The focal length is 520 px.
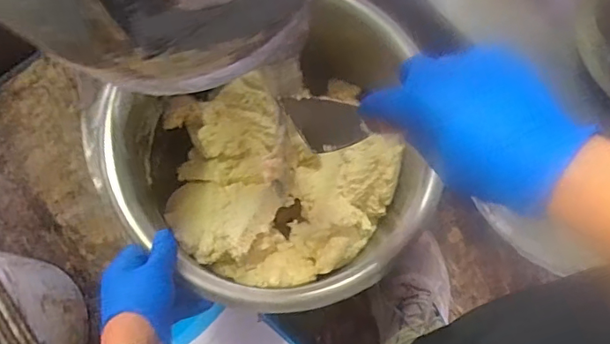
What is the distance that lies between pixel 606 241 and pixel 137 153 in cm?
47.6

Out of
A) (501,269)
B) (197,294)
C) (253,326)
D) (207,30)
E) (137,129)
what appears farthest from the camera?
(501,269)

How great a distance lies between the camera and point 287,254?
62.8 cm

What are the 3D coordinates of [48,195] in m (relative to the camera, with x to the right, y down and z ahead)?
(-0.418, 0.038, 0.842)

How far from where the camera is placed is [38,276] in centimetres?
69.7

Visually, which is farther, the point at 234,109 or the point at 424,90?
the point at 234,109

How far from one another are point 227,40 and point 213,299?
309mm

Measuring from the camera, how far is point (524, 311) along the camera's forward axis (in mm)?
453

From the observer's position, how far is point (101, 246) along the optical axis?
2.768 ft

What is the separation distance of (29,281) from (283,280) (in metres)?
0.329

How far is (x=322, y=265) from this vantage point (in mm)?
604

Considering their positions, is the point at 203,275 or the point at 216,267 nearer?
the point at 203,275

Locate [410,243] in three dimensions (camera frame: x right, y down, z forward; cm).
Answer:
(10.5, 7.1, 51.8)

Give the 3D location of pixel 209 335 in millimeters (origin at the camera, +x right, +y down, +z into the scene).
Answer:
(-119, 204, 647)

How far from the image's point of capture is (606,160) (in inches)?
11.10

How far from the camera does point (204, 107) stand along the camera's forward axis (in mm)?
656

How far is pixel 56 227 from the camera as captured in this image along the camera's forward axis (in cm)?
81.7

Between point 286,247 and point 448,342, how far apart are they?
0.218 m

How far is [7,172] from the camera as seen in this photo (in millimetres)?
843

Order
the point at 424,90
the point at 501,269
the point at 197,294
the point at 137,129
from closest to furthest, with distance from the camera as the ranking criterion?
1. the point at 424,90
2. the point at 197,294
3. the point at 137,129
4. the point at 501,269

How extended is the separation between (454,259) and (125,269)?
502mm

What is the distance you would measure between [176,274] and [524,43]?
1.737 feet

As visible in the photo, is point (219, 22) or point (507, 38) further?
point (507, 38)
